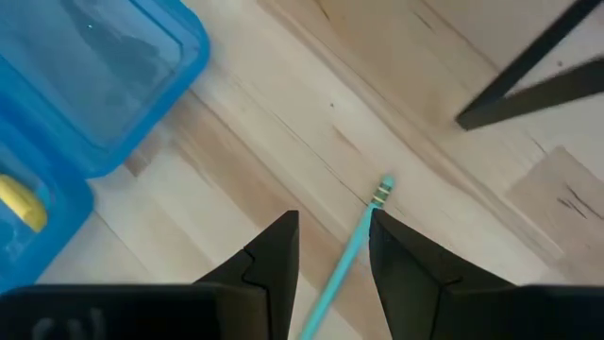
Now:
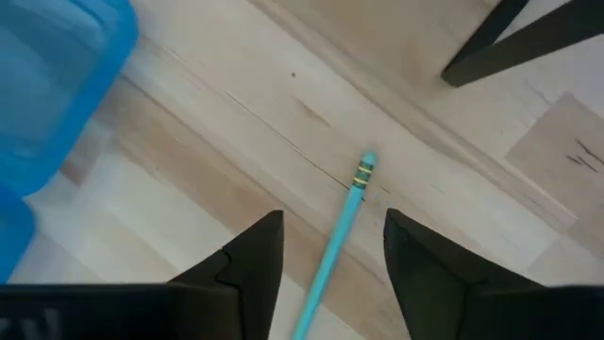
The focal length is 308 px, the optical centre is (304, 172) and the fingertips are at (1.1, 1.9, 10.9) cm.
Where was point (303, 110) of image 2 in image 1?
[336, 135]
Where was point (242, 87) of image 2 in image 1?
[287, 110]
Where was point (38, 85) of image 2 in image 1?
[119, 90]
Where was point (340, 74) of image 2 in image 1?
[371, 109]
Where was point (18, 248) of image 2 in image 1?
[76, 224]
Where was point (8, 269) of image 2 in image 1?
[62, 241]
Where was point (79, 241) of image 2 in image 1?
[127, 224]
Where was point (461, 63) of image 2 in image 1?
[473, 112]
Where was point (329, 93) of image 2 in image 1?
[360, 124]
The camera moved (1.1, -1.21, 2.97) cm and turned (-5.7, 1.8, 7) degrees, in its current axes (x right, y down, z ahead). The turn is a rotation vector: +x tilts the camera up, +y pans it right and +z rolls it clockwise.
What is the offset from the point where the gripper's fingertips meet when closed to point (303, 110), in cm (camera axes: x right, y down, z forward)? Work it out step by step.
In image 1: (336, 135)
Lens distortion: small
Corrected for the turn = (336, 135) rotated by (5.7, -1.8, -7) degrees = (320, 101)
Shift in x = 320 - 303 = 17 px
Pixels from centre = 320 - 304 = 16 px
Depth = (focal length × move right - pixels from centre × move ahead) / shift = (308 × 1.1 - 16 × 2.97) / 17 = (338.8 - 47.52) / 17 = 291.28 / 17 = 17.1 cm
Right of the camera = (x - centre x) × depth / focal length = (303 - 304) × 17.1 / 308 = -0.1 cm
Down from the camera = (y - centre y) × depth / focal length = (110 - 172) × 17.1 / 308 = -3.4 cm
From the fingertips = (right, down, depth) - fingertips = (-0.1, -3.4, 17.1) - (1.1, 1.9, 10.9) = (-1.2, -5.3, 6.2) cm
Between the fingers? no
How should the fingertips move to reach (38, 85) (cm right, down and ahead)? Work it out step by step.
In image 1: (119, 90)
Lens distortion: small
Corrected for the turn = (119, 90) rotated by (5.7, -1.8, -7) degrees = (89, 79)
Shift in x = 89 - 38 = 51 px
Pixels from centre = 89 - 304 = -215 px
Depth = (focal length × move right - pixels from centre × move ahead) / shift = (308 × 1.1 - (-215) × 2.97) / 51 = (338.8 - (-638.55)) / 51 = 977.35 / 51 = 19.2 cm
Right of the camera ≈ -16.8 cm
Down from the camera ≈ -5.5 cm
From the fingertips = (right, down, depth) - fingertips = (-16.8, -5.5, 19.2) - (1.1, 1.9, 10.9) = (-17.9, -7.4, 8.3) cm
Between the fingers? no
